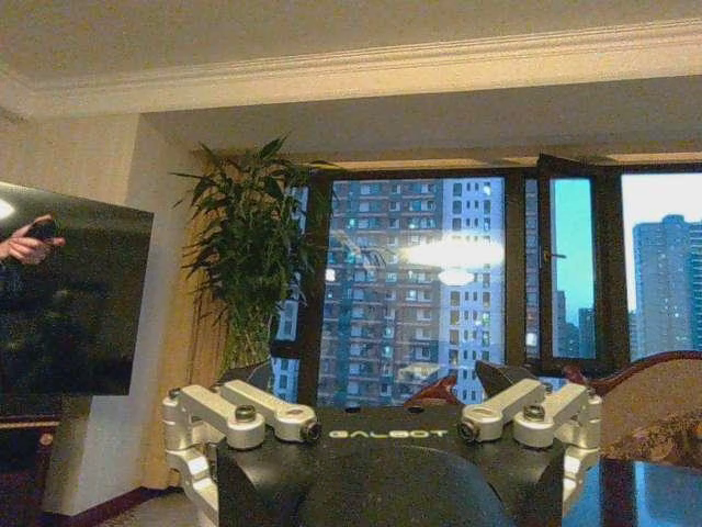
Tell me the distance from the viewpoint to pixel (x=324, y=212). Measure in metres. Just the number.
3.10
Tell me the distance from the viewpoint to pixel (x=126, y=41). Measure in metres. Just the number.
2.12
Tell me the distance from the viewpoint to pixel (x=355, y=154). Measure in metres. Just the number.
2.90
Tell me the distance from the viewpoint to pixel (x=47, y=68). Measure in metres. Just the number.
2.37
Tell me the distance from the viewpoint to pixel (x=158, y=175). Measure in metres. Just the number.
2.54
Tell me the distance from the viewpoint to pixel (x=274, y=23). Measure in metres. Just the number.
1.96
